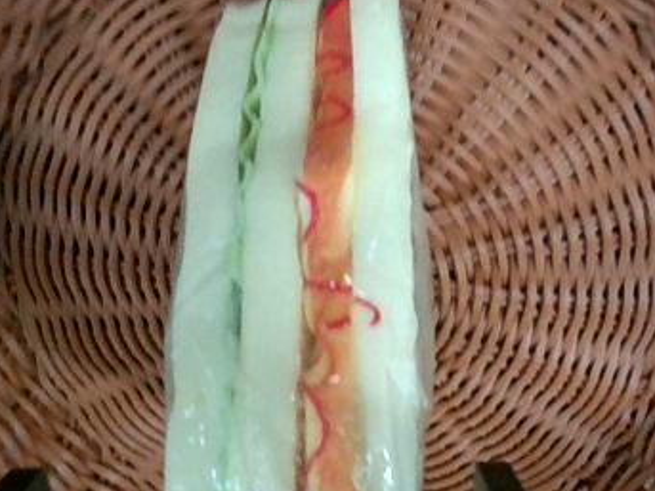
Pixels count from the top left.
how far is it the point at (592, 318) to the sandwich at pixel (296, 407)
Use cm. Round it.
12
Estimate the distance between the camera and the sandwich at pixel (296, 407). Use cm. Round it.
14
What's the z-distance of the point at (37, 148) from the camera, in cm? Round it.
23
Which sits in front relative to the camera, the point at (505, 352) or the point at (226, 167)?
point at (226, 167)
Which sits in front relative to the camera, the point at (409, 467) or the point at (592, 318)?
point at (409, 467)
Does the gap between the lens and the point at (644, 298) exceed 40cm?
No
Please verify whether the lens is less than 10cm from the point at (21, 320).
No
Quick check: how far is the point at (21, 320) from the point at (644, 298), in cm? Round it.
20
